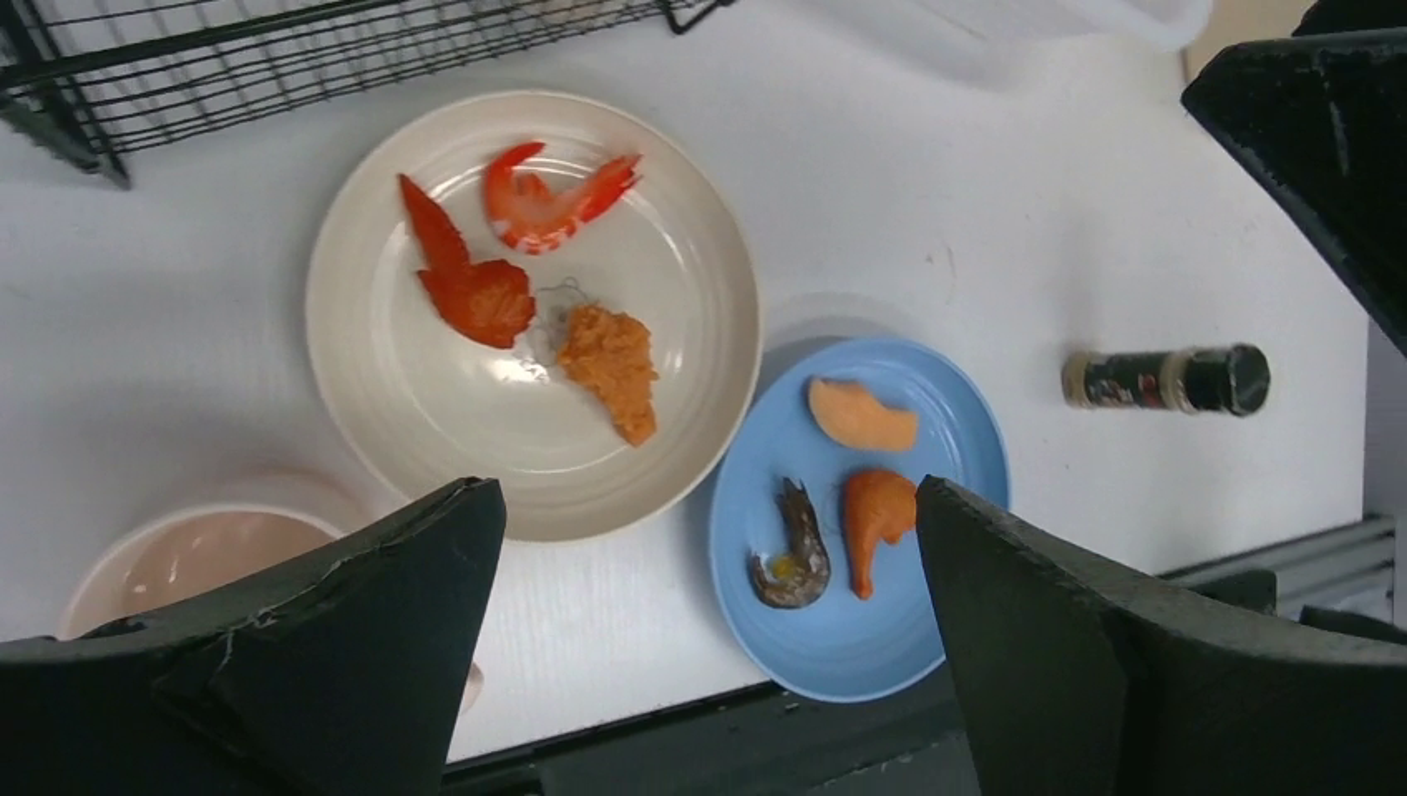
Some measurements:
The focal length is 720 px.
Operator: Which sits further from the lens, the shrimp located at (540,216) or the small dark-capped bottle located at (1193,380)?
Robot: the small dark-capped bottle
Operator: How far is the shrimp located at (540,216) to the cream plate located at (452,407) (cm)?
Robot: 9 centimetres
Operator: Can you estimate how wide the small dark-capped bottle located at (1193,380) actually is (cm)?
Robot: 3 centimetres
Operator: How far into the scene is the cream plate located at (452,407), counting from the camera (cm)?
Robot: 32 centimetres
